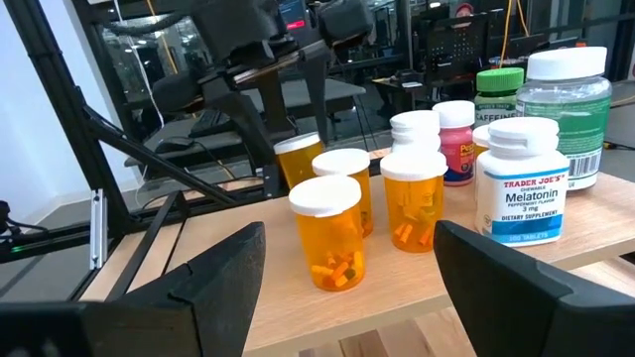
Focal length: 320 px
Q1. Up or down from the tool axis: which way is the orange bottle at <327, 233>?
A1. down

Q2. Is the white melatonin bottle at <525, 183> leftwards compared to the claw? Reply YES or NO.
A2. NO

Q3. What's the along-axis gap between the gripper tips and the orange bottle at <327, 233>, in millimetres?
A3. 73 millimetres

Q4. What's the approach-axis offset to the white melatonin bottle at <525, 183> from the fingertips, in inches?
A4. 3.7 inches

